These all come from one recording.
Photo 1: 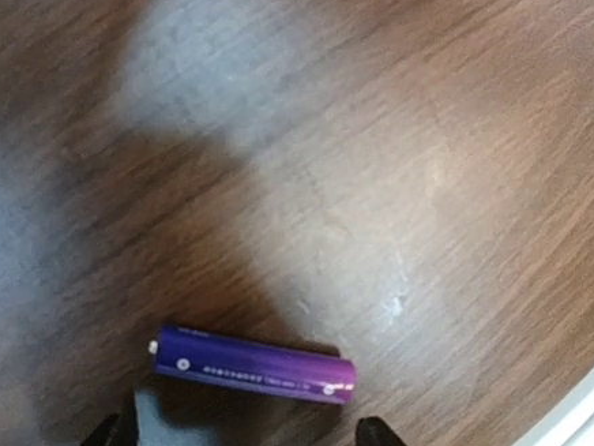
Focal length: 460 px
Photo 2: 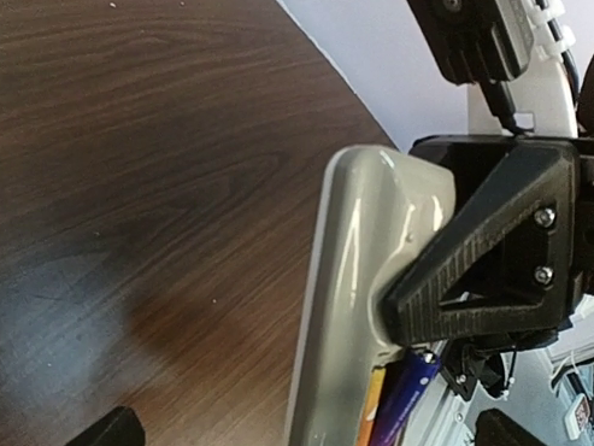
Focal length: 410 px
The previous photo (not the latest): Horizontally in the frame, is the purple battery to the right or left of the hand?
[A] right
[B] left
B

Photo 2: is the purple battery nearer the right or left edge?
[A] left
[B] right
B

